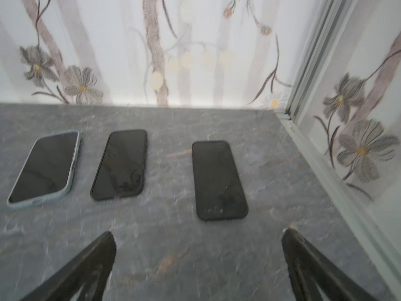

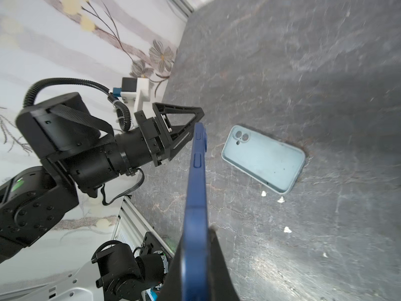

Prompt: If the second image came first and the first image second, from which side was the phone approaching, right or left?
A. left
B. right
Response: B.

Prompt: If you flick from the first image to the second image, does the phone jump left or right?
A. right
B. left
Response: A.

